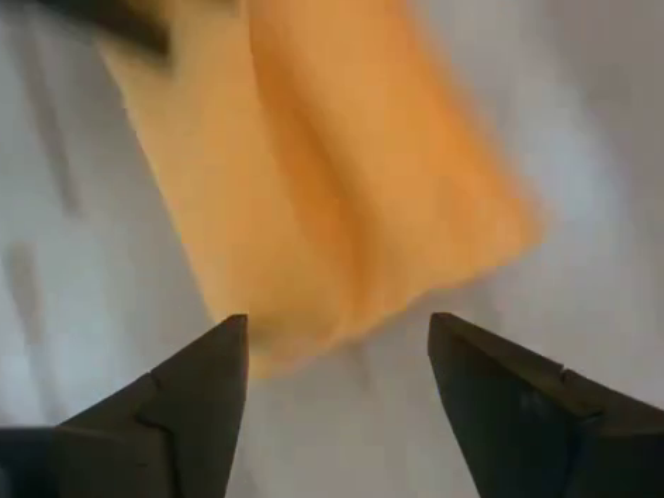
### how far between pixel 252,90 and pixel 141,64
(Unit: mm) A rough figure will do. Just the number.
46

### depth of pixel 141,64
(Unit: mm) A rough figure will do. Just the number.
165

### Work out how far pixel 407,155 is from pixel 65,101. (Unit: mm) A rough figure will do. Just the number.
144

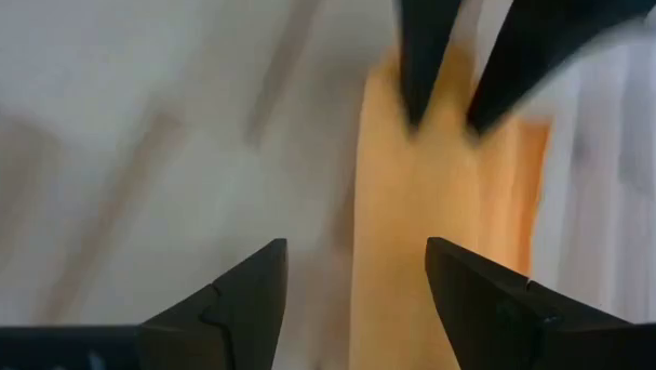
### how far between pixel 203,291 and pixel 51,296
(Unit: mm) A rough figure will do. Just the number.
84

### depth of pixel 203,291
(Unit: mm) A rough figure will do. Just the number.
68

### Work out how far pixel 326,62 is from pixel 168,145. (Unit: mm) A rough figure will do. Just the number.
85

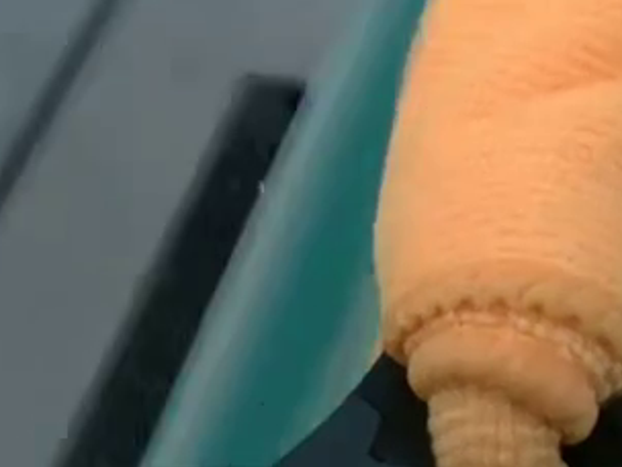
### how far between pixel 264,111 and pixel 584,429
(Unit: mm) A rough figure will do. Just the number.
620

### depth of pixel 264,111
(Unit: mm) A rough figure will do. Just the number.
663

### Work out how far pixel 150,85 is from pixel 15,269. (Unit: mm) A rough figure will do. Just the number.
481

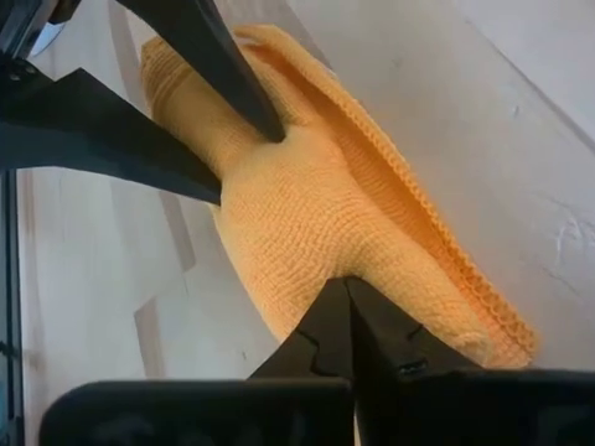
### how far between pixel 449,105 and pixel 394,146
(Unit: mm) A rough figure will do. Just the number.
19

### depth of pixel 451,345
(Unit: mm) A rough figure will do. Just the number.
87

### Work out how far pixel 573,399 is from pixel 575,81. (Unit: mm) A rough figure will do. Just the number.
90

